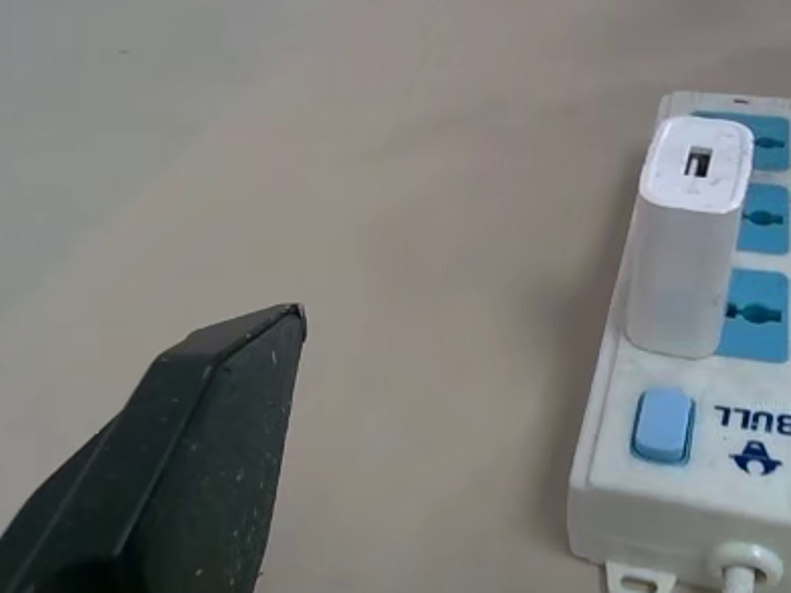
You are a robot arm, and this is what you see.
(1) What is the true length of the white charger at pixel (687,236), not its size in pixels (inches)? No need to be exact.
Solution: 2
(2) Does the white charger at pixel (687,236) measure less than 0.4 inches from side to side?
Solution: no
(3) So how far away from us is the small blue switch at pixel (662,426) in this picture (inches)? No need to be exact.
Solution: 7
